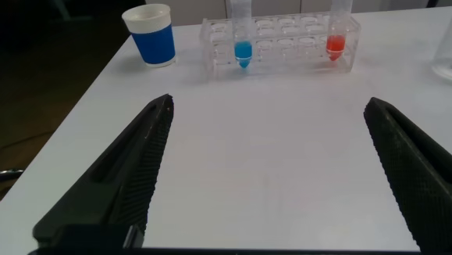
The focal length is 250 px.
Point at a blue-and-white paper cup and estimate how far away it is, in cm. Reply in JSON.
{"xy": [148, 20], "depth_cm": 39.5}
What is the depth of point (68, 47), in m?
2.455
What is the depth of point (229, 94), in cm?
38.3
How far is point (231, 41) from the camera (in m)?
0.388
